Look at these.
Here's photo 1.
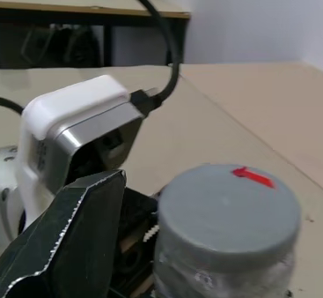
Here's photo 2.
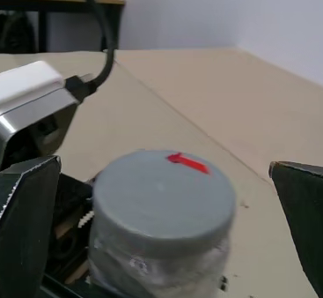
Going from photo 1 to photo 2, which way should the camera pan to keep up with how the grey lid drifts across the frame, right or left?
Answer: left
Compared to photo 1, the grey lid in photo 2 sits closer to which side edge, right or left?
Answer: left
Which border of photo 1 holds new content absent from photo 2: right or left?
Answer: left
